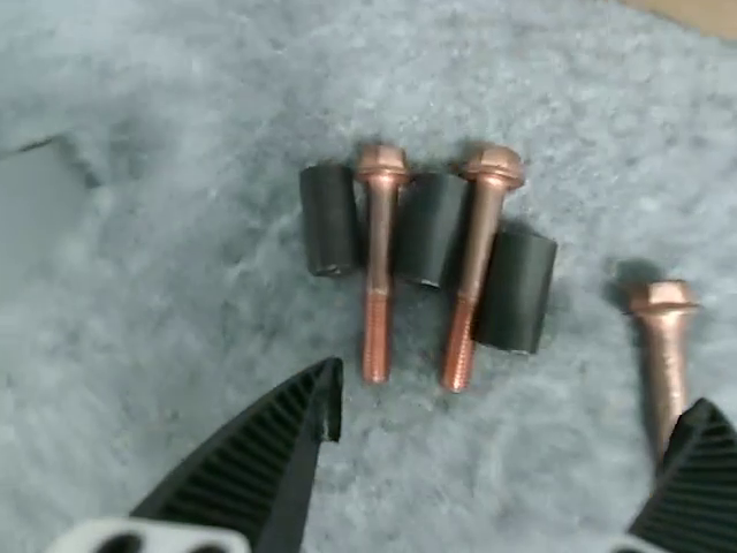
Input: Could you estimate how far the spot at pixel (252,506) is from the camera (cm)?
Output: 8.2 cm
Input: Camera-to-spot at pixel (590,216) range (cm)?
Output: 16.1 cm
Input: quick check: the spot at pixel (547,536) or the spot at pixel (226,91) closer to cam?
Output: The spot at pixel (547,536)
